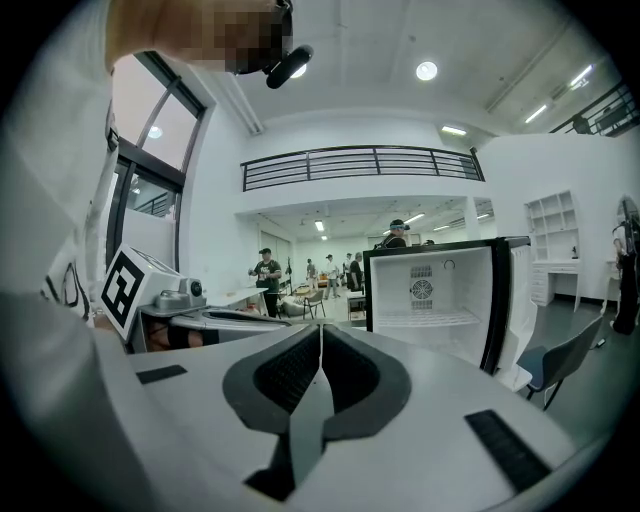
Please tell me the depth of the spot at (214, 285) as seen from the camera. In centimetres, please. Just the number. 242
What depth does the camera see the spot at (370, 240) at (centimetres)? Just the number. 522
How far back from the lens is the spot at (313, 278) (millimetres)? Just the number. 4894
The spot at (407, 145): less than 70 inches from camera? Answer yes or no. No.
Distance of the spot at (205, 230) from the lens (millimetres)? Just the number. 2278
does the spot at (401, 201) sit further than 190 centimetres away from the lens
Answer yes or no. Yes.
